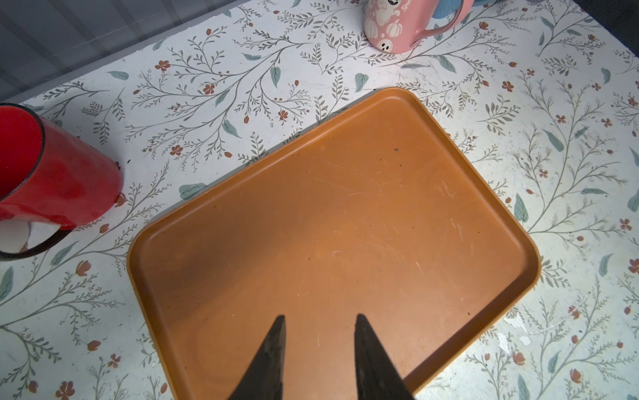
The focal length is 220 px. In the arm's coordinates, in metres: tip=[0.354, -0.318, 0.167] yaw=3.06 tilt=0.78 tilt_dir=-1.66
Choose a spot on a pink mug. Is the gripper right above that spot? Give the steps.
Pink mug: pixel (396, 21)
Going straight down, the gripper lands at: (316, 299)
Offset right in the picture: about 0.100 m
Offset up in the picture: about 0.302 m
Picture right, in the arm's axes = (cos(yaw), sin(yaw)) = (cos(3.06), sin(3.06)) = (-0.997, 0.082)
Picture up, in the arm's axes = (-sin(yaw), cos(yaw)) = (-0.082, -0.997)
Move = offset right * picture right + offset up * picture up = 0.100 * (-0.997, 0.082) + 0.302 * (-0.082, -0.997) = (-0.124, -0.293) m
Goal = tip + move = (0.354, -0.318) + (-0.124, -0.293) = (0.230, -0.611) m
Length of the move = sqrt((-0.124)^2 + (-0.293)^2) = 0.318 m
Lined up (within 0.02 m)? 0.318 >= 0.02, so no
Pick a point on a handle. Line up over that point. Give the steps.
Handle: pixel (424, 32)
Going straight down, the gripper lands at: (316, 299)
Offset right in the picture: about 0.140 m
Offset up in the picture: about 0.298 m
Picture right, in the arm's axes = (cos(yaw), sin(yaw)) = (cos(3.06), sin(3.06)) = (-0.997, 0.082)
Picture up, in the arm's axes = (-sin(yaw), cos(yaw)) = (-0.082, -0.997)
Move = offset right * picture right + offset up * picture up = 0.140 * (-0.997, 0.082) + 0.298 * (-0.082, -0.997) = (-0.164, -0.286) m
Goal = tip + move = (0.354, -0.318) + (-0.164, -0.286) = (0.190, -0.604) m
Length of the move = sqrt((-0.164)^2 + (-0.286)^2) = 0.330 m
Lined up to begin with (within 0.02 m)? 0.330 >= 0.02, so no
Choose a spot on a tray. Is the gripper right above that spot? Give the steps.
Tray: pixel (364, 221)
Going straight down, the gripper lands at: (316, 299)
Offset right in the picture: about 0.056 m
Offset up in the picture: about 0.078 m
Picture right, in the arm's axes = (cos(yaw), sin(yaw)) = (cos(3.06), sin(3.06)) = (-0.997, 0.082)
Picture up, in the arm's axes = (-sin(yaw), cos(yaw)) = (-0.082, -0.997)
Move = offset right * picture right + offset up * picture up = 0.056 * (-0.997, 0.082) + 0.078 * (-0.082, -0.997) = (-0.062, -0.073) m
Goal = tip + move = (0.354, -0.318) + (-0.062, -0.073) = (0.292, -0.391) m
Length of the move = sqrt((-0.062)^2 + (-0.073)^2) = 0.096 m
Lined up (within 0.02 m)? 0.096 >= 0.02, so no
